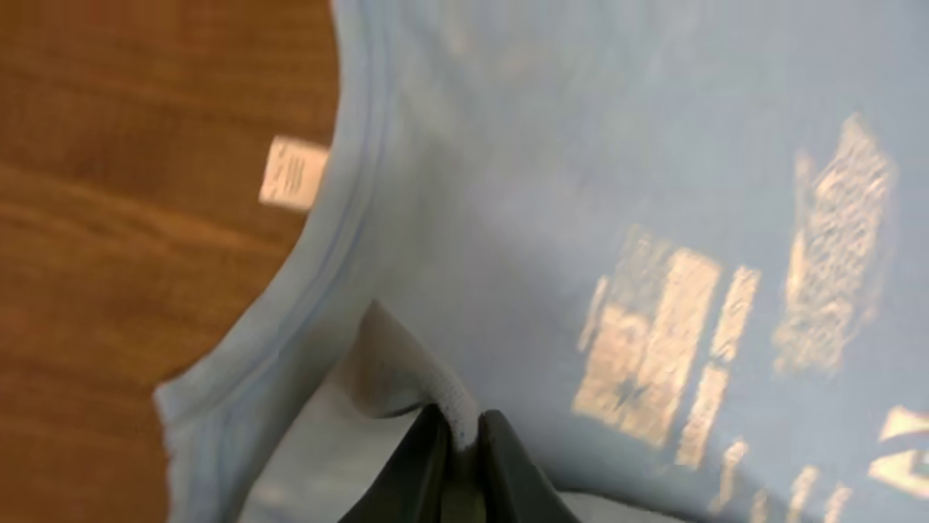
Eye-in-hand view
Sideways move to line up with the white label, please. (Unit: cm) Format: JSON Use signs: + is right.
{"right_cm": -7.3}
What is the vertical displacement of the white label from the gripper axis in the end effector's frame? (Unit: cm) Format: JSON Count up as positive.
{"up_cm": 1.9}
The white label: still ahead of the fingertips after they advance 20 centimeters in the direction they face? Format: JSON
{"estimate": false}
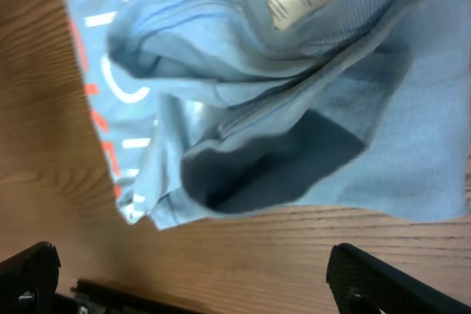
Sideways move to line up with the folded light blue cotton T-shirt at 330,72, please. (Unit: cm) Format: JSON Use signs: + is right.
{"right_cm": 5.8}
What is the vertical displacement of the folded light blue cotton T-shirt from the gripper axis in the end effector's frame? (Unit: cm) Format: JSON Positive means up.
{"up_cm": 5.1}
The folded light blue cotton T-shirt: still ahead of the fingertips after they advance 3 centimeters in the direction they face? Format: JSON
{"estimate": true}
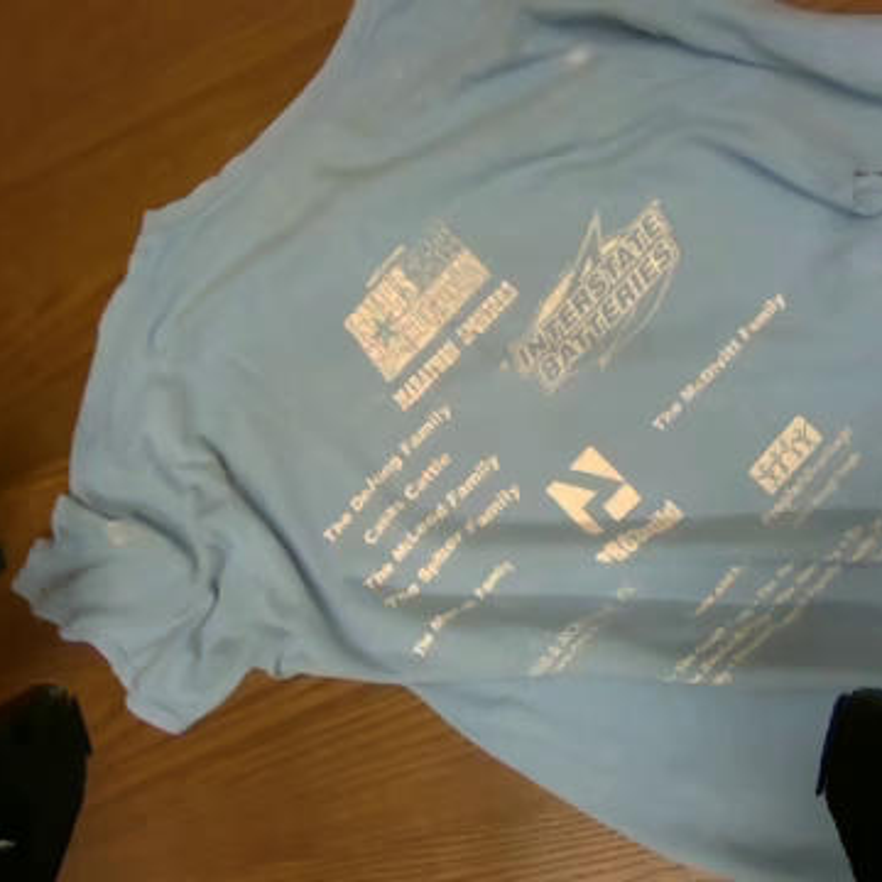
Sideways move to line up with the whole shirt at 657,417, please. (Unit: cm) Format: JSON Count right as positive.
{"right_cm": 11.0}
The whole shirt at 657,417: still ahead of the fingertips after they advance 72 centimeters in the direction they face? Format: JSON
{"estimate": false}
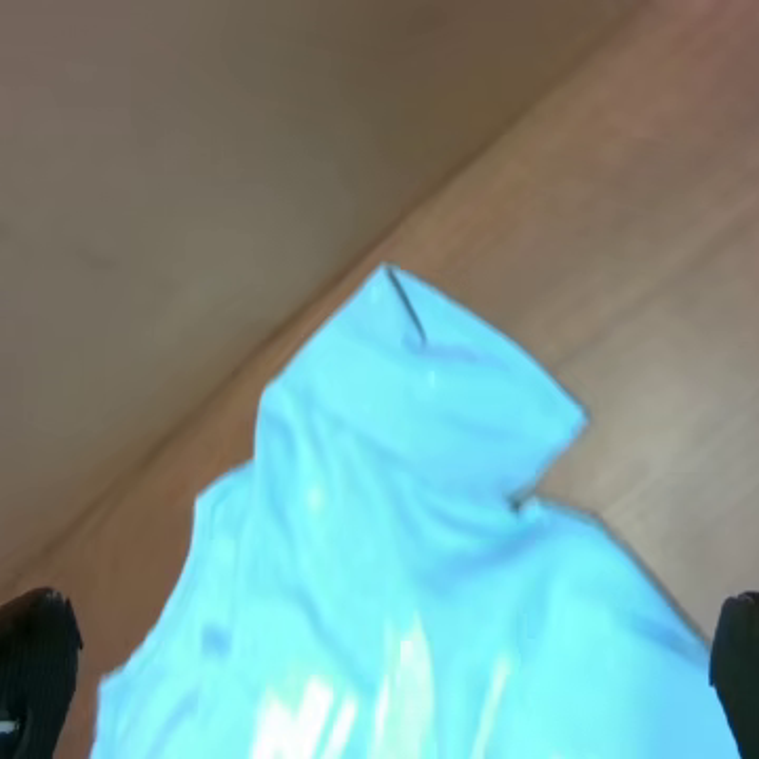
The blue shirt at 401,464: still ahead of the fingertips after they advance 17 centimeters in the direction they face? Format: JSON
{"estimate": true}
